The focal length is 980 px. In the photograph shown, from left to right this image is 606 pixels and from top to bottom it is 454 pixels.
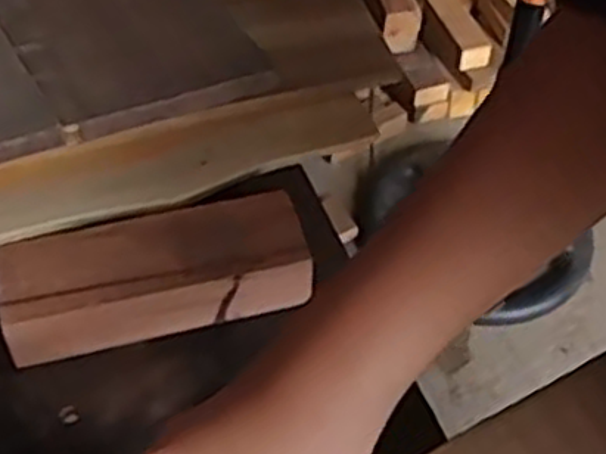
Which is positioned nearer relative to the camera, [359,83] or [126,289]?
[126,289]

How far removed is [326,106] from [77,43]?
6.66 inches

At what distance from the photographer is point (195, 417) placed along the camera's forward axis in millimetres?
376

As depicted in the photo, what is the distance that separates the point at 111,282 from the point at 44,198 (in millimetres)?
73

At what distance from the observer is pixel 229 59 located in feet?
2.12

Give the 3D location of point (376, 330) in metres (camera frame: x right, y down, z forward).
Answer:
(0.027, 0.038, 0.359)

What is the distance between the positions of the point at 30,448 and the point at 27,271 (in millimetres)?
100

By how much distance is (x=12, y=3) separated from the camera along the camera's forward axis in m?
0.67

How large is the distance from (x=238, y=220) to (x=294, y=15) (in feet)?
0.61

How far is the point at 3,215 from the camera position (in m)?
0.59

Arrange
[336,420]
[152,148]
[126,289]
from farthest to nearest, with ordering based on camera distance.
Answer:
[152,148], [126,289], [336,420]

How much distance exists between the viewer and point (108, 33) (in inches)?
26.18

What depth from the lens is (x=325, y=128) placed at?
0.66m

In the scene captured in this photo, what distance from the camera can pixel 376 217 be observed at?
168.5cm

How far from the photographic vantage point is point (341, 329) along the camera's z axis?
0.36 m

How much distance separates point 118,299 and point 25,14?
0.22m

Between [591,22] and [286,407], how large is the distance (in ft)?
0.64

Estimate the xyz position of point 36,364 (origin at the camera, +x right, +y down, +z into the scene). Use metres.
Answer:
(-0.156, 0.081, 0.584)

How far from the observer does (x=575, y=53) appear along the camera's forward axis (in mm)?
391

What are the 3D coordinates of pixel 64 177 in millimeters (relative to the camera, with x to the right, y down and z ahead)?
(-146, -30, 608)

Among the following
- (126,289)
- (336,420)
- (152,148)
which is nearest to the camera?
(336,420)

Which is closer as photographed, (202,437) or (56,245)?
(202,437)

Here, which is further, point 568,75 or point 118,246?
point 118,246
